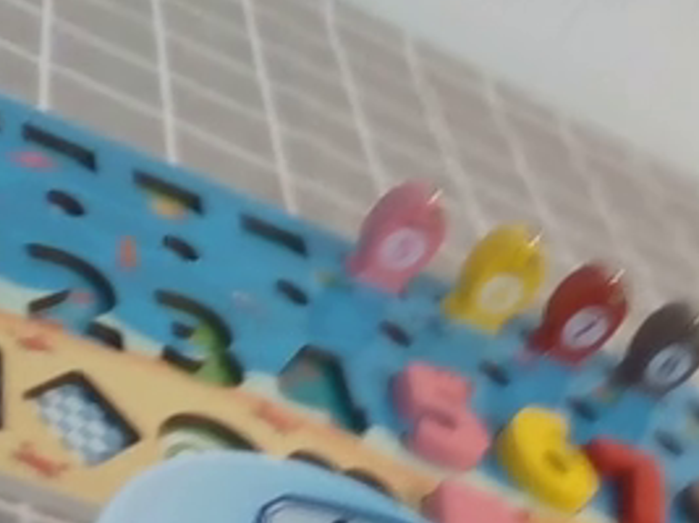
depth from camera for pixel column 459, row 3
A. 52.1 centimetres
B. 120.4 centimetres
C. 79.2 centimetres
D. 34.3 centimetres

C

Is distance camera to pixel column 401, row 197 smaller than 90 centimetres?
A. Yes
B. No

A

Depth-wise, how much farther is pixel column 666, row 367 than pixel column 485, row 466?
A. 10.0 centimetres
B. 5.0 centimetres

A

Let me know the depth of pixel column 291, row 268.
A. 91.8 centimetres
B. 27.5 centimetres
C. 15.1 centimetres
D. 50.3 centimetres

D

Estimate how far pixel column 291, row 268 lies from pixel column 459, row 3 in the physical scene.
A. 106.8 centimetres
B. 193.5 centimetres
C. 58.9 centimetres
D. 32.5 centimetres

D

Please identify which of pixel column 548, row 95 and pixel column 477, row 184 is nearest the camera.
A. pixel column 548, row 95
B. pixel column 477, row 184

B

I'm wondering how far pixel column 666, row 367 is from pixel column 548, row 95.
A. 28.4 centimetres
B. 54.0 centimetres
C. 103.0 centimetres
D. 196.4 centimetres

A

